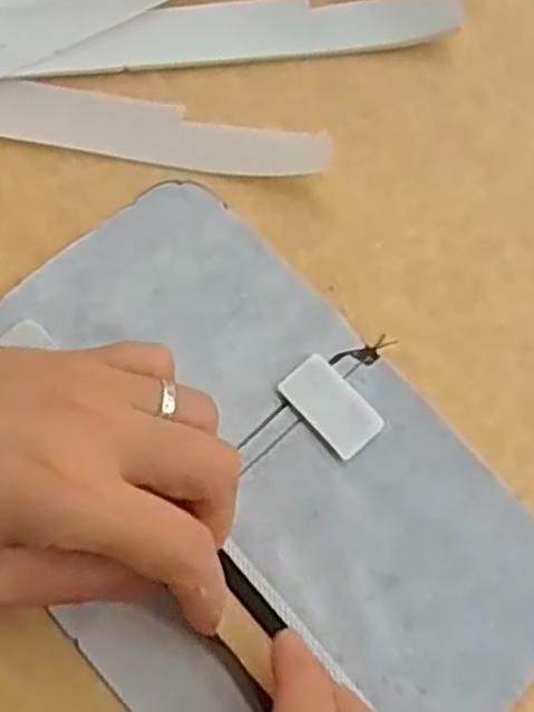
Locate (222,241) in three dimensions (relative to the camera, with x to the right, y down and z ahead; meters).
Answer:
(-0.016, -0.041, 0.298)

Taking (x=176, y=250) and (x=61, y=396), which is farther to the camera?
(x=176, y=250)

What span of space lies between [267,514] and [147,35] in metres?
0.18

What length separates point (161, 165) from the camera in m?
0.30

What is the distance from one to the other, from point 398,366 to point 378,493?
4.4 cm

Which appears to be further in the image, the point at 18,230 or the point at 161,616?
the point at 18,230

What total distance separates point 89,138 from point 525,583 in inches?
8.21

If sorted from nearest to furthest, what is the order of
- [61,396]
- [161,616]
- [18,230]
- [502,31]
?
[61,396] < [161,616] < [18,230] < [502,31]

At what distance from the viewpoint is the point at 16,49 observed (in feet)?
1.00

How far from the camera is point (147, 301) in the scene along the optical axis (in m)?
0.29

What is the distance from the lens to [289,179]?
0.996ft

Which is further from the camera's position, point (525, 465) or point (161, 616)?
point (525, 465)

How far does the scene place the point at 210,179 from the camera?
303 millimetres

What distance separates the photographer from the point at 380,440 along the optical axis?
0.938 ft

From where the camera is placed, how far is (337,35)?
323 millimetres

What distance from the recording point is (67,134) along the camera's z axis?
0.986ft

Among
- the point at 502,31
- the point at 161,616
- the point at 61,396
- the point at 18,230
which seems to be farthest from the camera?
the point at 502,31

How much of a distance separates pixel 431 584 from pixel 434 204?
5.17 inches

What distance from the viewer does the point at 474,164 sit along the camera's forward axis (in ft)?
1.05

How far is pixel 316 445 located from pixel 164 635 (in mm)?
75

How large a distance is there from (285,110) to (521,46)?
0.326 feet

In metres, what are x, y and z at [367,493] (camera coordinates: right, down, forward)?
(0.032, 0.043, 0.282)

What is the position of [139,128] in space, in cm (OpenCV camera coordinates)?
(-4.7, -8.4, 30.5)
